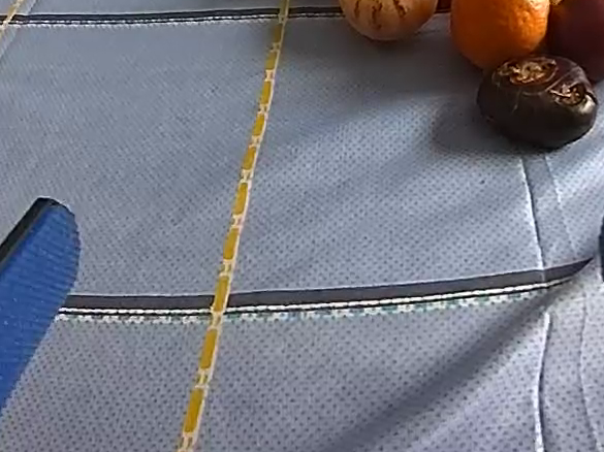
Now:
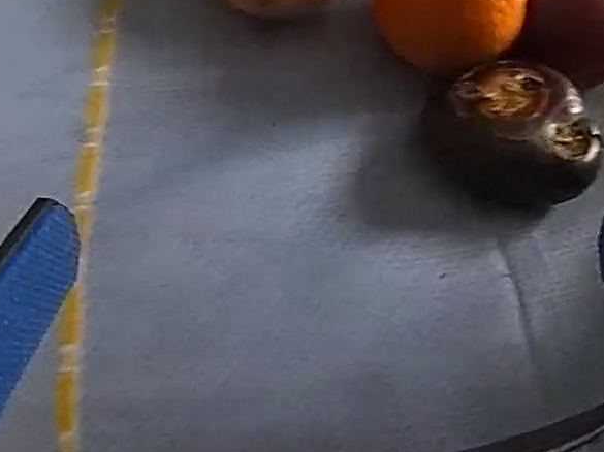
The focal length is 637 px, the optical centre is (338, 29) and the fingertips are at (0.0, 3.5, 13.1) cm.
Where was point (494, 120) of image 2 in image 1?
[518, 85]
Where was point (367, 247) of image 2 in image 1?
[433, 164]
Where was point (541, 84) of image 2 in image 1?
[555, 65]
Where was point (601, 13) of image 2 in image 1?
out of view
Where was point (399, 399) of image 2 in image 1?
[441, 247]
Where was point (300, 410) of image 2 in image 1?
[376, 250]
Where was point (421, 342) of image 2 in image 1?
[461, 217]
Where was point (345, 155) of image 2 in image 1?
[426, 116]
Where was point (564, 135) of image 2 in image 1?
[565, 92]
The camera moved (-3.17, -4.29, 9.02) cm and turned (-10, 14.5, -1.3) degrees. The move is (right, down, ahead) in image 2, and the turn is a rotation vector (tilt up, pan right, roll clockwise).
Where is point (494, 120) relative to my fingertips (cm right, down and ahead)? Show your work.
In image 1: (518, 85)
Lens distortion: small
Corrected for the turn = (518, 85) rotated by (10, -14.5, 1.3) degrees = (352, -25)
Parallax in y = -25 - 120 = -145 px
Pixels from centre = -25 - 29 = -54 px
Depth = (focal length × move down - pixels from centre × move ahead) / parallax = (637 × (-4.29) - (-54) × 9.02) / (-145) = (-2732.73 - (-487.08)) / (-145) = -2245.65 / (-145) = 15.5 cm
Right of the camera ≈ 3.9 cm
Down from the camera ≈ 2.3 cm
From the fingertips = (right, down, depth) - fingertips = (3.9, 2.3, 15.5) - (0.0, 3.5, 13.1) = (3.9, -1.2, 2.4) cm
Would closing now pinch that exact spot? no
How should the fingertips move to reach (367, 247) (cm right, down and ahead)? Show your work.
In image 1: (433, 164)
Lens distortion: small
Corrected for the turn = (433, 164) rotated by (10, -14.5, 1.3) degrees = (268, 50)
Parallax in y = 50 - 247 = -197 px
Pixels from centre = 50 - 29 = 21 px
Depth = (focal length × move down - pixels from centre × move ahead) / parallax = (637 × (-4.29) - 21 × 9.02) / (-197) = (-2732.73 - 189.42) / (-197) = -2922.15 / (-197) = 14.8 cm
Right of the camera ≈ 0.7 cm
Down from the camera ≈ 5.3 cm
From the fingertips = (right, down, depth) - fingertips = (0.7, 5.3, 14.8) - (0.0, 3.5, 13.1) = (0.7, 1.8, 1.7) cm
Would closing now pinch that exact spot? no
